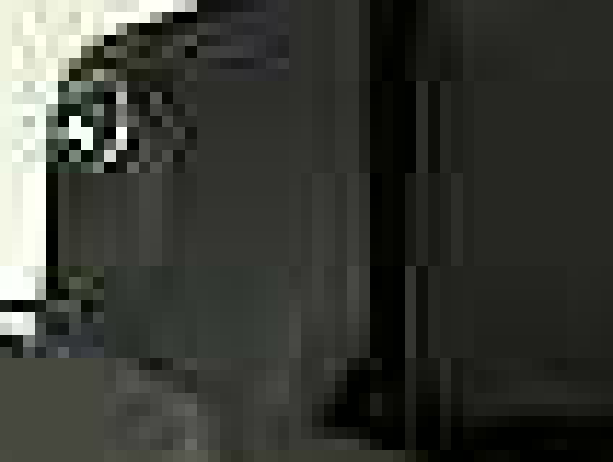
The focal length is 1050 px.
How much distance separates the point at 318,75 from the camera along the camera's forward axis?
20.41 inches

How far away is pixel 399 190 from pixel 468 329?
0.247 feet

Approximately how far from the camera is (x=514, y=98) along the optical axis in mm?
492

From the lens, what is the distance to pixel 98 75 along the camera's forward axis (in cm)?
59.5

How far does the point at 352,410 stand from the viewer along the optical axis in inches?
19.06

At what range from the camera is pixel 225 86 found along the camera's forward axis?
55.6 cm

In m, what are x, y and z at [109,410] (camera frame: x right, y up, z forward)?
(-0.034, -0.032, 0.200)

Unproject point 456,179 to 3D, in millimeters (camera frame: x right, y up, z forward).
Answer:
(73, 25, 504)

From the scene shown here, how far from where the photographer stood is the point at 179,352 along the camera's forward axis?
55.6 cm

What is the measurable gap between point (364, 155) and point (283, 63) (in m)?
0.072

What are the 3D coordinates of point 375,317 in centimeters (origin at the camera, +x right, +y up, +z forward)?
(3.3, -4.0, 48.7)

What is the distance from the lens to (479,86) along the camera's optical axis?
0.506 metres

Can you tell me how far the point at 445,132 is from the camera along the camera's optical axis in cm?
51.3

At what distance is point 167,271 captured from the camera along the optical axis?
0.569 m
